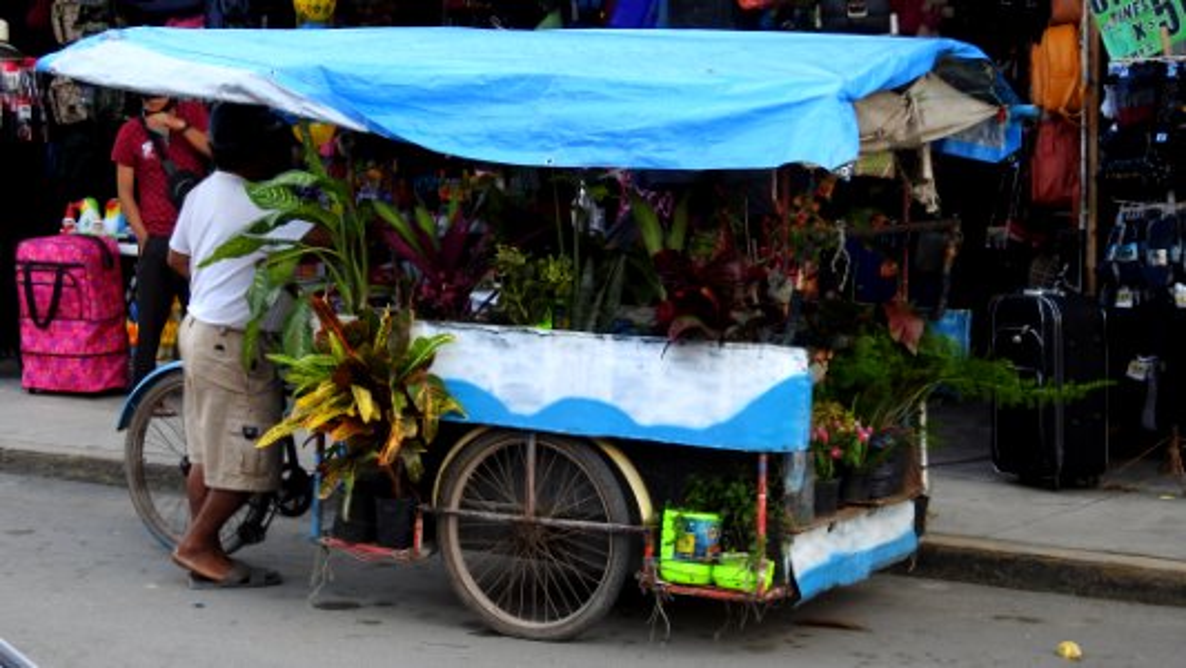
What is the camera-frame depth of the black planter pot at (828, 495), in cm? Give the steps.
Edges: (826, 479), (826, 515)
Actual span parallel to the image plane ≈ 12.6 cm
Span in the image = 515 - 479 = 36 px
Focal length ≈ 1920 px
Depth = focal length * actual span / span in the image = 1920 * 12.6 / 36 = 672.0 cm
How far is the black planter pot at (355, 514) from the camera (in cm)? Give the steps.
Edges: (355, 486), (355, 543)
Actual span parallel to the image plane ≈ 20.5 cm
Span in the image = 543 - 486 = 57 px
Depth = focal length * actual span / span in the image = 1920 * 20.5 / 57 = 690.5 cm
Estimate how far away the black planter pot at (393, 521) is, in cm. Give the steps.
Edges: (396, 498), (396, 549)
Actual span parallel to the image plane ≈ 18.2 cm
Span in the image = 549 - 498 = 51 px
Depth = focal length * actual span / span in the image = 1920 * 18.2 / 51 = 685.2 cm
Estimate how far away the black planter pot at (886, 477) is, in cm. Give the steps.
Edges: (890, 452), (889, 497)
Actual span parallel to the image plane ≈ 16.4 cm
Span in the image = sqrt((890 - 889)^2 + (497 - 452)^2) = 45 px
Depth = focal length * actual span / span in the image = 1920 * 16.4 / 45 = 699.7 cm
